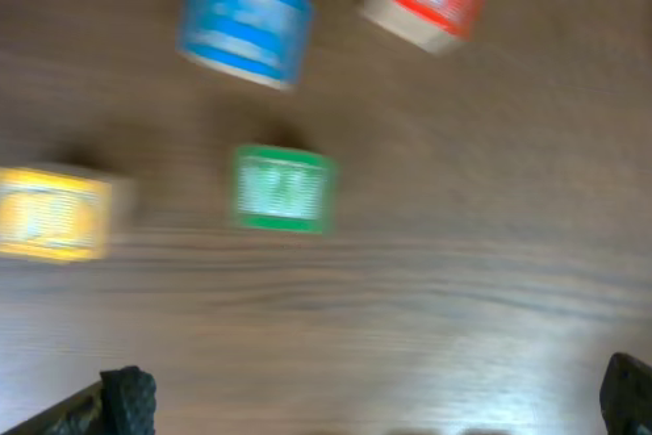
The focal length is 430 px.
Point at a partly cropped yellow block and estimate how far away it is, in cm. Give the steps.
Position in the image: (44, 216)
Edge pixels: (46, 170), (46, 259)
Apparent size = 259 - 170 = 89 px
Actual size ≈ 3.2 cm
Depth = focal length × actual size / apparent size = 430 × 3.2 / 89 = 15.5 cm
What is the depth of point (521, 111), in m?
0.204
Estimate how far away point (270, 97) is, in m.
0.184
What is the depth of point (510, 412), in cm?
24.0
